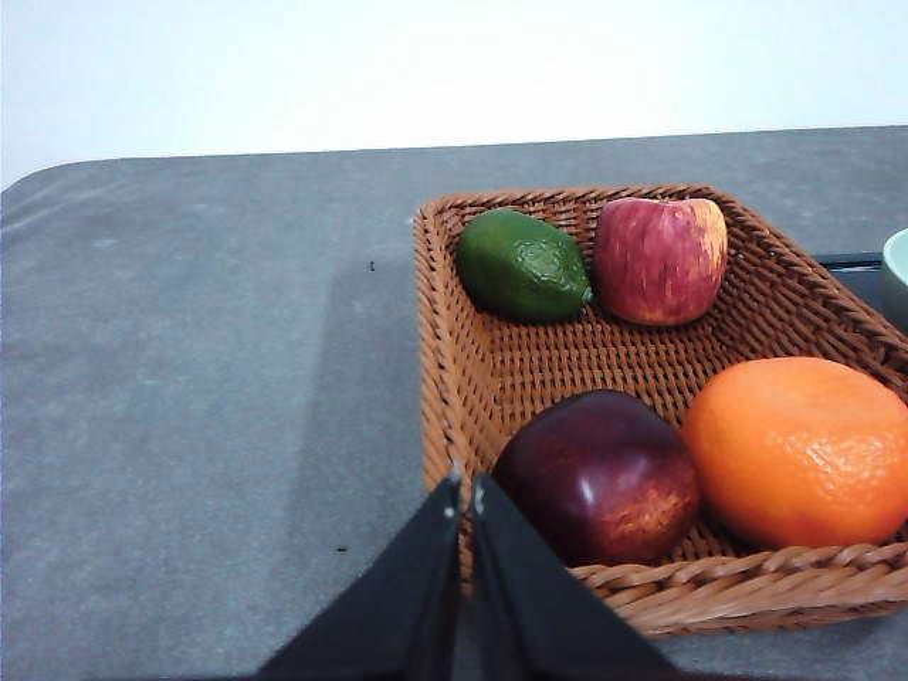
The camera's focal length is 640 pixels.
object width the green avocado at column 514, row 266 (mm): 57
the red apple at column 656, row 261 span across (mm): 68
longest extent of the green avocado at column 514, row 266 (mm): 82
